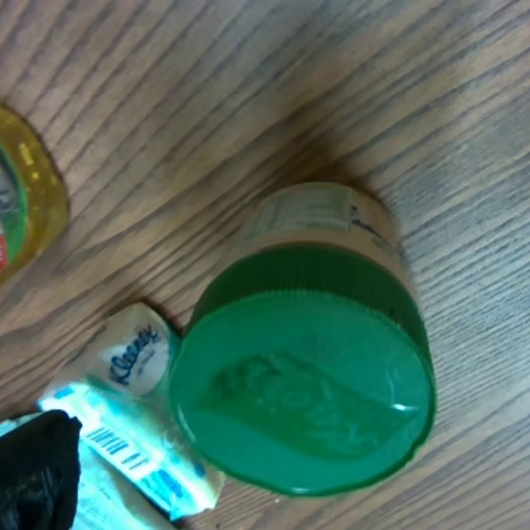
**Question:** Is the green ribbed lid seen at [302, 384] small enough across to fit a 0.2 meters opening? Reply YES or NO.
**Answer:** YES

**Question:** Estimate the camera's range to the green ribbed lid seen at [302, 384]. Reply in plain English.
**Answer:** 0.114 meters or so.

